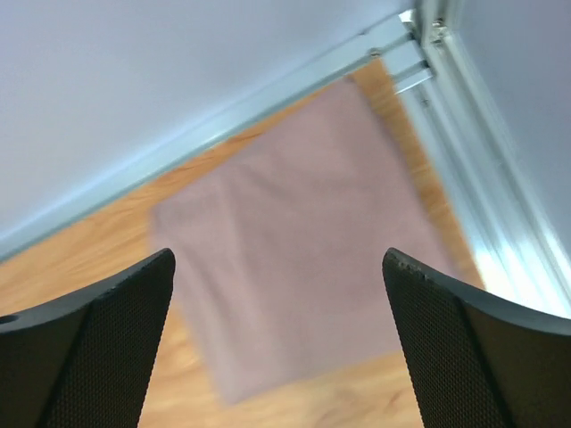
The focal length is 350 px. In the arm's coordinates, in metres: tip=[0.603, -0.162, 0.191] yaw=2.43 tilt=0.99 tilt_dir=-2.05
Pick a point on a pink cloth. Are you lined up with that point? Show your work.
Pink cloth: at (280, 236)
Spot straight below the gripper: (345, 251)
Gap right in the picture ≈ -0.063 m
Gap up in the picture ≈ 0.015 m
Picture right, in the arm's axes = (cos(yaw), sin(yaw)) = (cos(2.43), sin(2.43)) = (-0.757, 0.653)
Picture up, in the arm's axes = (-sin(yaw), cos(yaw)) = (-0.653, -0.757)
Move = gap right × picture right + gap up × picture up = -0.063 × (-0.757, 0.653) + 0.015 × (-0.653, -0.757) = (0.038, -0.052) m
New position = tip + move = (0.603, -0.162) + (0.038, -0.052) = (0.641, -0.214) m
Distance to move = √(0.038² + (-0.052)²) = 0.064 m
Lined up (within 0.02 m)? 0.064 ≥ 0.02, so no
